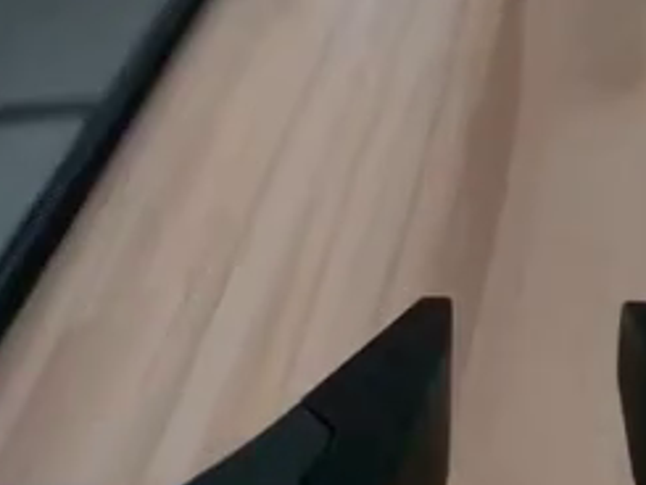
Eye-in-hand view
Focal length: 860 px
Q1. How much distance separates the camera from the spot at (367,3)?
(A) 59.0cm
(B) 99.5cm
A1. A

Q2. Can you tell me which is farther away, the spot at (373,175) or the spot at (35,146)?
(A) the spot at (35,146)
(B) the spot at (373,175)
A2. A

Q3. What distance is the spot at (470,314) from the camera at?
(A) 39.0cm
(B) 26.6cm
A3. A

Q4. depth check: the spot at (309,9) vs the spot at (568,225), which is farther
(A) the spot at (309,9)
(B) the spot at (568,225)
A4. A

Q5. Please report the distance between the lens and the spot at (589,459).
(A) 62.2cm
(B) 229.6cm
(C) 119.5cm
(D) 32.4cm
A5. D

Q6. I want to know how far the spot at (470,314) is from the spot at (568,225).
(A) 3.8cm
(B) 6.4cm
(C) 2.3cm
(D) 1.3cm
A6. B

